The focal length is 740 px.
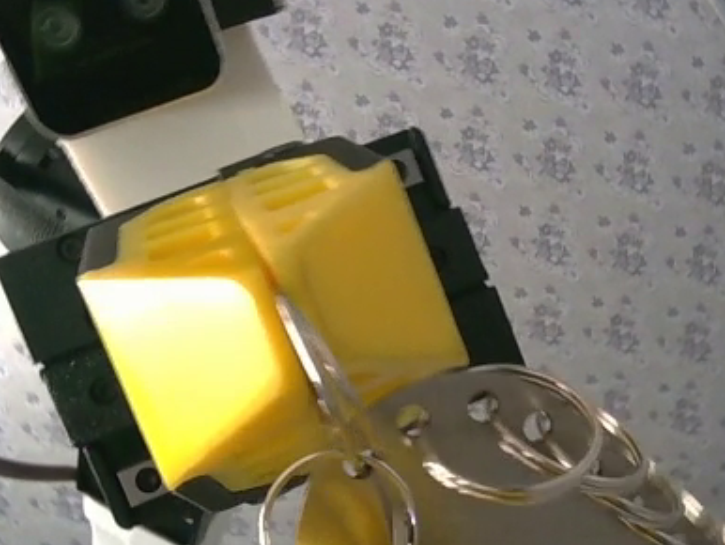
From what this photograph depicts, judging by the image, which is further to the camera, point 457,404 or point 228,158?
point 228,158

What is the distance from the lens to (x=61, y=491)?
0.79 meters

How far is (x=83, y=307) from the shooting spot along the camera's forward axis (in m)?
0.16

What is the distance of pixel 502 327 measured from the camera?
170 mm

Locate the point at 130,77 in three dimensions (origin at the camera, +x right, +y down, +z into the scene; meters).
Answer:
(-0.049, -0.041, 0.160)

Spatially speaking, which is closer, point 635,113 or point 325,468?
point 325,468

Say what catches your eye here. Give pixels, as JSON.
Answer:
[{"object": "small ring", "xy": [263, 529]}]

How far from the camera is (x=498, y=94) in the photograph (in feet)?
2.51

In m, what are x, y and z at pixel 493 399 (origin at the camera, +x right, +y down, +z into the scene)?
(0.018, 0.018, 0.101)

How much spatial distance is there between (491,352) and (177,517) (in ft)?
0.27

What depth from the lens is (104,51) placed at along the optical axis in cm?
15.7

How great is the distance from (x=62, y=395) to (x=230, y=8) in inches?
3.61

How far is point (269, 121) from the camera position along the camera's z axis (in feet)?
0.57

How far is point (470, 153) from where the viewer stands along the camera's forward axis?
2.527ft

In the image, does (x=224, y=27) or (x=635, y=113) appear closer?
(x=224, y=27)

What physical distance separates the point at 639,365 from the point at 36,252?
0.76 m

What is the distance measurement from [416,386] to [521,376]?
16 mm

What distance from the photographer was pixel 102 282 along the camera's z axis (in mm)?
105
